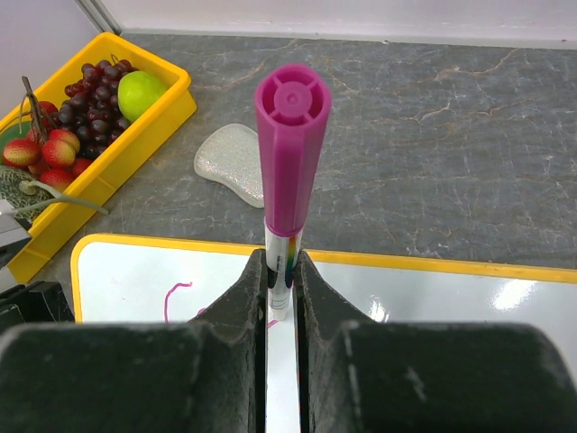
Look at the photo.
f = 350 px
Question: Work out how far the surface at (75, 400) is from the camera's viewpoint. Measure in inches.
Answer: Approx. 1.2 in

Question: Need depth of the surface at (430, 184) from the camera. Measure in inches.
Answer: Approx. 15.3 in

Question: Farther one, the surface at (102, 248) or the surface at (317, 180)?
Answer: The surface at (317, 180)

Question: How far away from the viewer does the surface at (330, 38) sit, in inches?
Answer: Approx. 21.0 in

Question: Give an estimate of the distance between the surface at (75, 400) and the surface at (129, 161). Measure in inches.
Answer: Approx. 20.0 in

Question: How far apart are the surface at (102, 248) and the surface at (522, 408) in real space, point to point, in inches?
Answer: Approx. 10.1 in

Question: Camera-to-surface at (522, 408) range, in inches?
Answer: Approx. 1.2 in

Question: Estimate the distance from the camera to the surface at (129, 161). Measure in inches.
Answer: Approx. 19.2 in

